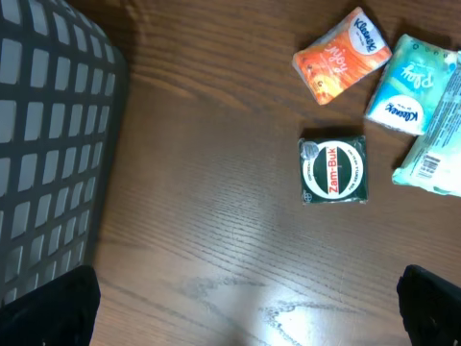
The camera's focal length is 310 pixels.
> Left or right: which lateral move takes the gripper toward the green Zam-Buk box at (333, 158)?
Right.
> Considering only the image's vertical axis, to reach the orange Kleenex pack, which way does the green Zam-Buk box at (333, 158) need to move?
Up.
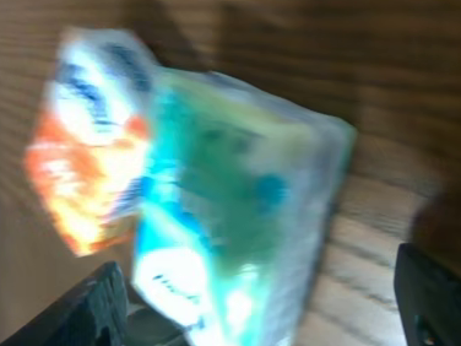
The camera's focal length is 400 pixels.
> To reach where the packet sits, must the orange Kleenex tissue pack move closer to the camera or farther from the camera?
Closer.
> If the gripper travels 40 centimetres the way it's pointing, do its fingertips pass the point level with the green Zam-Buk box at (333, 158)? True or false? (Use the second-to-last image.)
True.
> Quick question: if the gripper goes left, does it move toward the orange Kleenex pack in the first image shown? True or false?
False.
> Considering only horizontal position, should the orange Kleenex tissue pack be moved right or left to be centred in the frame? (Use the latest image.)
Right.
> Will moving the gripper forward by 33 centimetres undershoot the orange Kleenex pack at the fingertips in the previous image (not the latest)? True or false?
False.
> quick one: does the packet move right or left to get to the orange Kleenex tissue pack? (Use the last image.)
Left.
